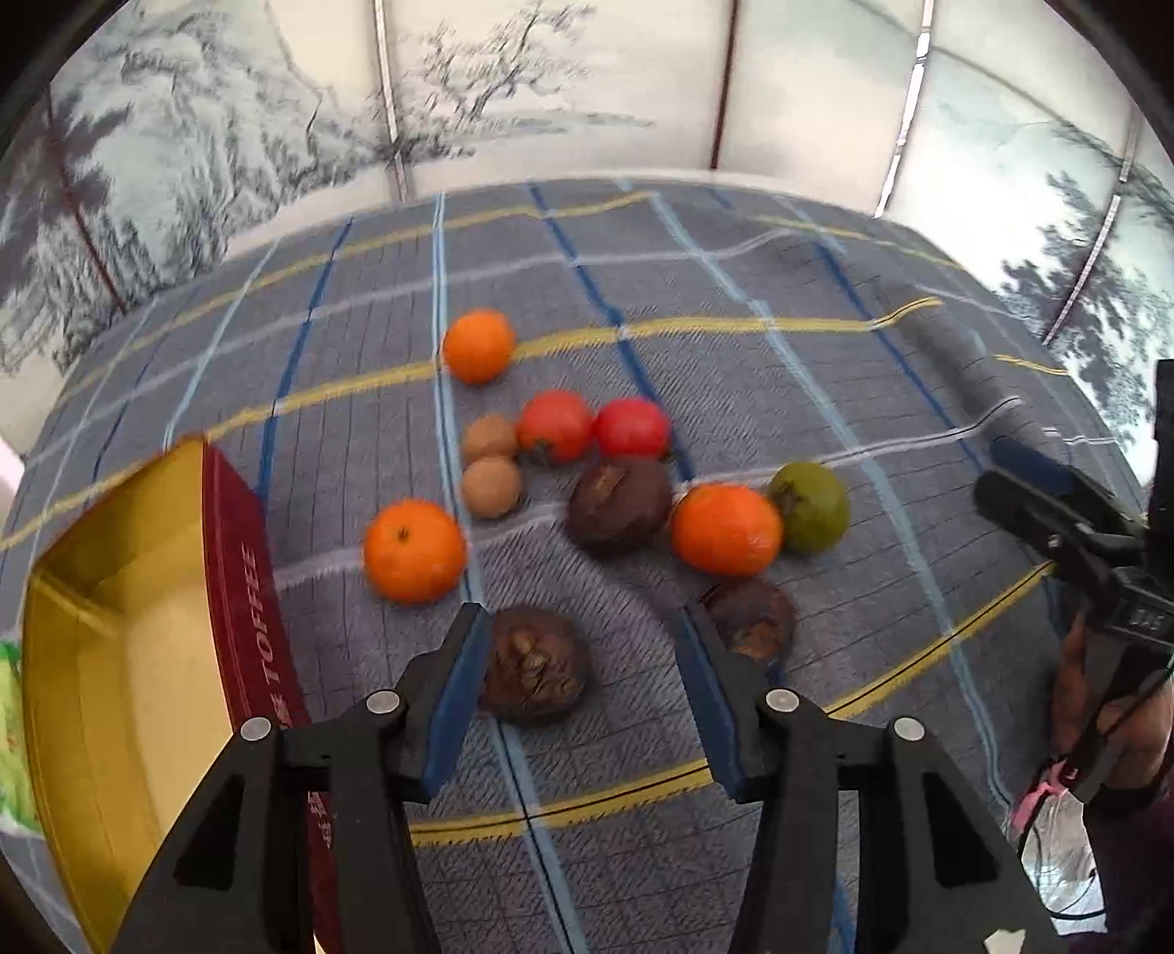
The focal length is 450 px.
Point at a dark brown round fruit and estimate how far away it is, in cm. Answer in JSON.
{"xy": [621, 501], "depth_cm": 15.7}
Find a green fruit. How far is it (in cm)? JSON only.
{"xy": [808, 494], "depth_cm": 15.5}
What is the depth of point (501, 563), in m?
0.170
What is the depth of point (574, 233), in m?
0.332
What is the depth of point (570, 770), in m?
0.129
